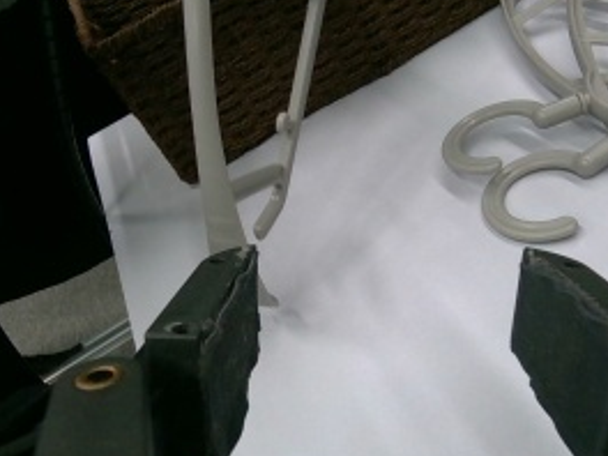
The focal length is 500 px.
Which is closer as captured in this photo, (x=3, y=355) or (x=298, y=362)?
(x=298, y=362)

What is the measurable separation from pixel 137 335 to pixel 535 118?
0.888 ft

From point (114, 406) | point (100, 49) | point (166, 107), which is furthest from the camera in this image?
point (166, 107)

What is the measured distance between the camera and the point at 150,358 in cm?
7.0

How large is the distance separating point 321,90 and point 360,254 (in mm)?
179

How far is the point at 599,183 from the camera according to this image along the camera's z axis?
253 mm

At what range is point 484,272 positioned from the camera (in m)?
0.244

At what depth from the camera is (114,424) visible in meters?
0.059

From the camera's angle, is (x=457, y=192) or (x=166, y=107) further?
(x=166, y=107)

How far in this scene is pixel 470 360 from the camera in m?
0.215

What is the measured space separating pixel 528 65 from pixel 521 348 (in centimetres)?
30.6

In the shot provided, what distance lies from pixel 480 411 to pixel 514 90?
23.1cm

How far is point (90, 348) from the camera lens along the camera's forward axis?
1.377m

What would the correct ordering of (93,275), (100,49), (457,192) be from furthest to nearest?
(93,275) → (100,49) → (457,192)

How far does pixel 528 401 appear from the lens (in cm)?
19.2

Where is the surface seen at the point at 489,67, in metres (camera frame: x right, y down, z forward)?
(0.139, -0.120, 0.369)

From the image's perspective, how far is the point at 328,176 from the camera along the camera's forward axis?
0.355 metres

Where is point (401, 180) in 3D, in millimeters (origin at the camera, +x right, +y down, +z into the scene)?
(63, -30, 320)

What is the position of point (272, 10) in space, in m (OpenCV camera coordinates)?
(-0.022, -0.158, 0.370)

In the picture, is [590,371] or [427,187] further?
[427,187]

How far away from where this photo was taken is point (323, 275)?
0.951 feet

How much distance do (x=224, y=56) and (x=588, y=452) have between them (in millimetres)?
356

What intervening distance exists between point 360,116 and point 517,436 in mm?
270
